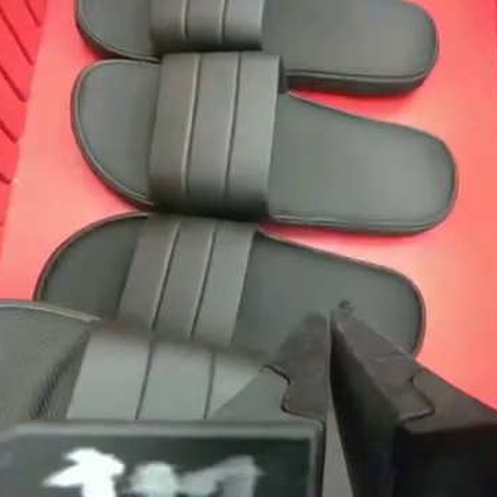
Teleop here, how wide is the ribbed strap at <220, 87> so I can set the jaws? Reply in plain English.
Maybe 8.0 cm.
Give me the depth of the textured footbed at <361, 174>. Reply in plain English.
33.9 cm, roughly.
